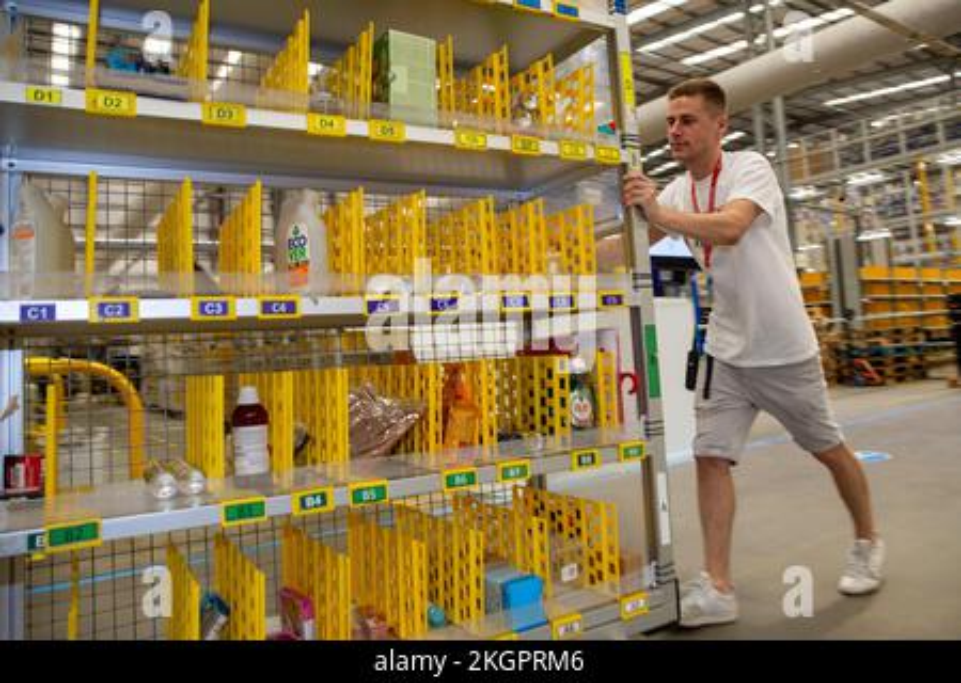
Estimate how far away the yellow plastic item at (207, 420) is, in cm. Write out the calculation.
Edge pixels: (208, 375), (208, 478)
Actual size: about 26.6 cm
Size in pixels = 478 - 375 = 103 px
Focal length: about 650 px
Depth = focal length * actual size / size in pixels = 650 * 26.6 / 103 = 167.9 cm
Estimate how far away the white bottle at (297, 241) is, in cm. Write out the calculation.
Edge pixels: (297, 189), (303, 292)
Actual size: about 29.5 cm
Size in pixels = sqrt((303 - 297)^2 + (292 - 189)^2) = 103 px
Depth = focal length * actual size / size in pixels = 650 * 29.5 / 103 = 186.2 cm
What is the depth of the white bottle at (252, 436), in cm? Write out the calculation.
Edge pixels: (249, 385), (250, 475)
Actual size: about 23.5 cm
Size in pixels = sqrt((250 - 249)^2 + (475 - 385)^2) = 90 px
Depth = focal length * actual size / size in pixels = 650 * 23.5 / 90 = 169.7 cm
